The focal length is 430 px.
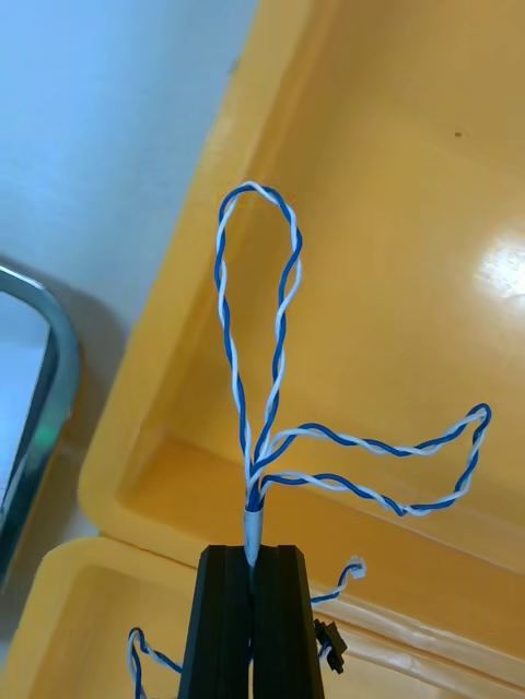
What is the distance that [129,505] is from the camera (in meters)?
0.186

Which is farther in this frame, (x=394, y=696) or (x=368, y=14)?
(x=394, y=696)

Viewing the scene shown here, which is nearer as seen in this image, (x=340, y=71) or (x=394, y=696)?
(x=340, y=71)

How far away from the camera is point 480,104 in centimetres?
19.6

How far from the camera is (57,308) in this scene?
0.643ft

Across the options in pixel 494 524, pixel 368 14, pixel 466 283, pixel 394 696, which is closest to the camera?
pixel 368 14

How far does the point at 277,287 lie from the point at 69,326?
4.00 inches

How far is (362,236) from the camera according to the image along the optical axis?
0.699 feet

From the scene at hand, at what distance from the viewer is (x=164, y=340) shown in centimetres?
16.1

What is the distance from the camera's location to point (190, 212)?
0.490 ft

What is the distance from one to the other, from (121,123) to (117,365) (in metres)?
0.122

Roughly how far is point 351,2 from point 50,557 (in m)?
0.278

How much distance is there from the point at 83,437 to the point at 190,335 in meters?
0.091

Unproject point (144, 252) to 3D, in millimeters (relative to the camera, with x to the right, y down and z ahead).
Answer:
(-55, -49, 221)

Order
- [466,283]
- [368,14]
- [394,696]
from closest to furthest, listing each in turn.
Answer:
[368,14] < [466,283] < [394,696]

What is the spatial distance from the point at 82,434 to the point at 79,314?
71 mm

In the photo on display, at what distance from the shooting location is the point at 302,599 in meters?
0.087

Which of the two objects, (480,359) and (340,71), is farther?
(480,359)

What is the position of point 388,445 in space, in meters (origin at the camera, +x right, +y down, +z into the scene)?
(0.076, 0.054, 0.241)

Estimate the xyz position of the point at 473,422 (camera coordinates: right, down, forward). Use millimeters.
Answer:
(122, 40, 237)

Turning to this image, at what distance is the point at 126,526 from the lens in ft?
0.603

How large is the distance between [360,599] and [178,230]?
6.95 inches

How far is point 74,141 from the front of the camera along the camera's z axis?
207 millimetres
